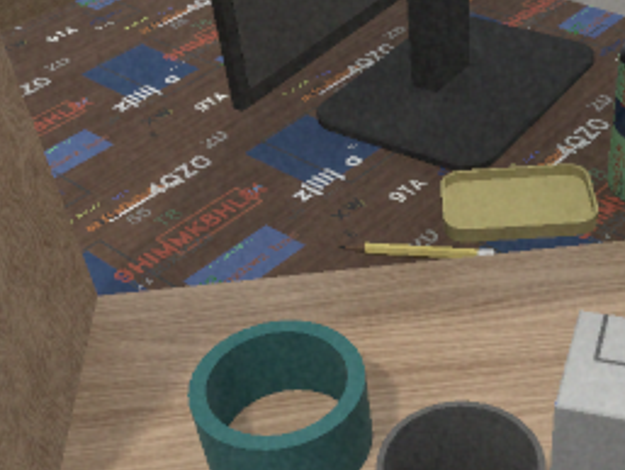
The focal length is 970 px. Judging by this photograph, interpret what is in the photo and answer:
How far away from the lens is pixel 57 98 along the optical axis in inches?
36.39

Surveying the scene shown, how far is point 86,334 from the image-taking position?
0.629 meters

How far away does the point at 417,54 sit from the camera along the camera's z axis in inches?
32.58

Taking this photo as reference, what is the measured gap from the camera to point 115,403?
1.913ft

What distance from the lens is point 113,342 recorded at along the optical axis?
62.7 centimetres

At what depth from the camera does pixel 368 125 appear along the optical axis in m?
0.807

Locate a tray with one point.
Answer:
(519, 203)

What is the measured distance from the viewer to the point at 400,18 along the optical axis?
38.42 inches

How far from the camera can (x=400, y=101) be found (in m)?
0.832
